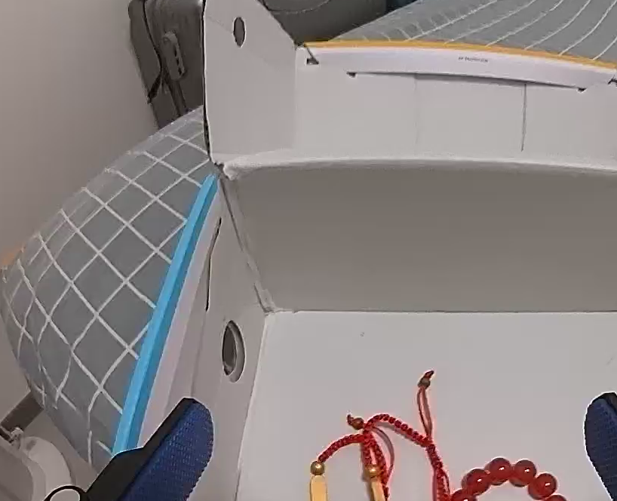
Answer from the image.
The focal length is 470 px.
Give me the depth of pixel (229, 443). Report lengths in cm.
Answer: 23.6 cm
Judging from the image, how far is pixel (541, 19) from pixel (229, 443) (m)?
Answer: 0.871 m
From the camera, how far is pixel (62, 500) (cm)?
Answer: 6.8 cm
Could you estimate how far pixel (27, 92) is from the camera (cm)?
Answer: 67.0 cm
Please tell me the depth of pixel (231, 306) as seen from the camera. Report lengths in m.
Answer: 0.257 m
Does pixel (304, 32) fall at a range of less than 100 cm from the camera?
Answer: Yep
